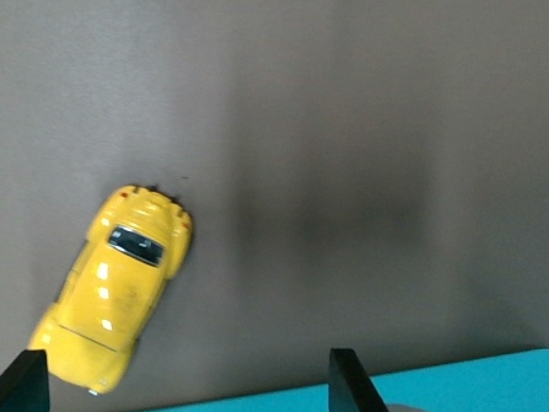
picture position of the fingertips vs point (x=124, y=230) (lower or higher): lower
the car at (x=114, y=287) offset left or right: 0.036 m to the left
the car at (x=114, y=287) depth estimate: 0.208 m
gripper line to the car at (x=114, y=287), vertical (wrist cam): 0.010 m up
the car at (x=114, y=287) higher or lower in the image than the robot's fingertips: higher
